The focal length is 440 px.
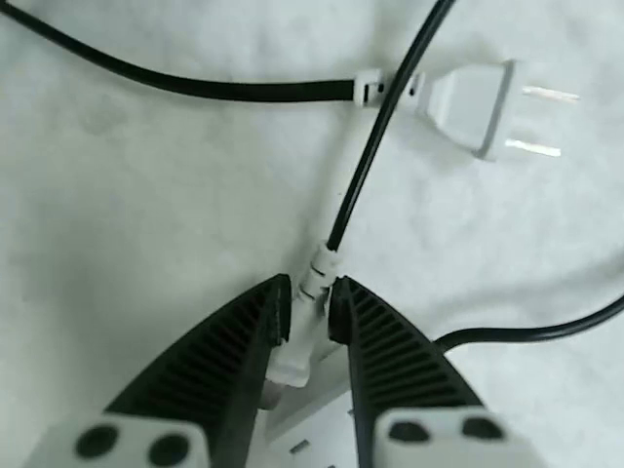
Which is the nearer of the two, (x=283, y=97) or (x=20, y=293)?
(x=283, y=97)

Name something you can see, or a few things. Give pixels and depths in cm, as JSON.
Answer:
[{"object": "white outlet socket", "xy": [312, 424], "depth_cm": 12.9}, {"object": "white plug", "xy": [294, 356], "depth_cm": 12.9}, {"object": "loose two-prong plug", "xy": [473, 102], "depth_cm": 10.4}]

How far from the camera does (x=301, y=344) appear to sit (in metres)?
0.13

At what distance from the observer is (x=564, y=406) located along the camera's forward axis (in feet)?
0.44

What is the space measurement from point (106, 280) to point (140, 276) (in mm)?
12

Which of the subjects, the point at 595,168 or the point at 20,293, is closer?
the point at 595,168

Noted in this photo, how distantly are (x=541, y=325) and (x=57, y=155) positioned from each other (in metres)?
0.15

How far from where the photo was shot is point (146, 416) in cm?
8.1

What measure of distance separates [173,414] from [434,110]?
0.09 meters

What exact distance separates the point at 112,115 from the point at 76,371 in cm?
8.8

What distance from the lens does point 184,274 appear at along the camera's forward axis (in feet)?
0.45

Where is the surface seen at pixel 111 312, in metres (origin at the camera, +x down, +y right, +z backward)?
(0.025, -0.068, -0.142)

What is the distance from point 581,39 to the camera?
0.11 metres

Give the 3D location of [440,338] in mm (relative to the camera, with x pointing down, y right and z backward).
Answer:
(31, 35, -130)

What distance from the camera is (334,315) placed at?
11.9cm

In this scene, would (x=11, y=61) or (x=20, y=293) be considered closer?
(x=11, y=61)

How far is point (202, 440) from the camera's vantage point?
0.239 ft

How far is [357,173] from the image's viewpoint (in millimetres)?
112
